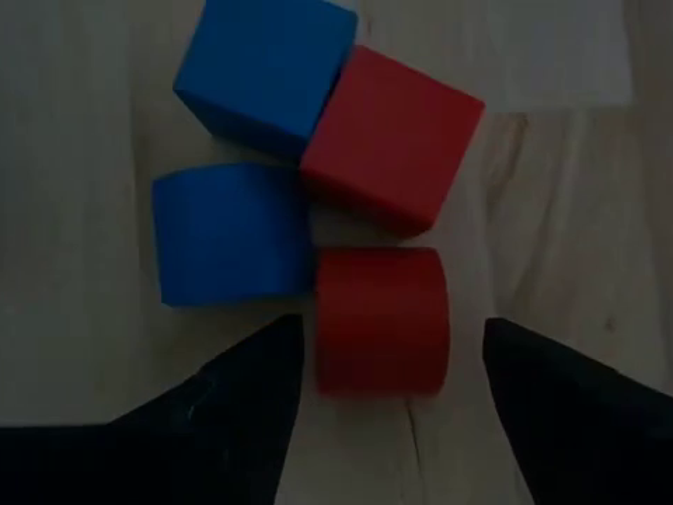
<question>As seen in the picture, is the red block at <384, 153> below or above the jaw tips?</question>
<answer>In the picture, the red block at <384, 153> is above the jaw tips.</answer>
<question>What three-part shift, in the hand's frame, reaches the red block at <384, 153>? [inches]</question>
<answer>That's 0.2 in to the left, 1.7 in up and 0.1 in forward.</answer>
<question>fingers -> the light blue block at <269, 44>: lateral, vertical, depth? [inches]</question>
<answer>Should be 1.2 in to the left, 2.5 in up and 0.5 in forward.</answer>
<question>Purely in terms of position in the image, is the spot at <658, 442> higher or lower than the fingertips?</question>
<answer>The spot at <658, 442> is lower in the image.</answer>
